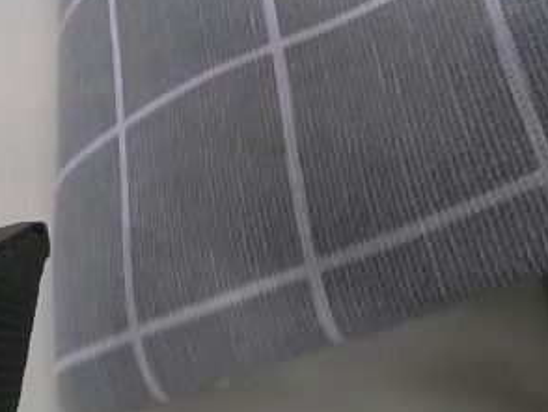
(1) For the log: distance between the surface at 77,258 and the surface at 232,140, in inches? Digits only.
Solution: 1.4
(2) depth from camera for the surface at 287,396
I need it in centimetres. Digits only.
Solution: 11.0
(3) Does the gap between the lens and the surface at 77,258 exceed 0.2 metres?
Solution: No
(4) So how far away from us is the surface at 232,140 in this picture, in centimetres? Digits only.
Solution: 11.7
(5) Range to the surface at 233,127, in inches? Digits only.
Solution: 4.7
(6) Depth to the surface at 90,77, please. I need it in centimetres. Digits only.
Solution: 14.2
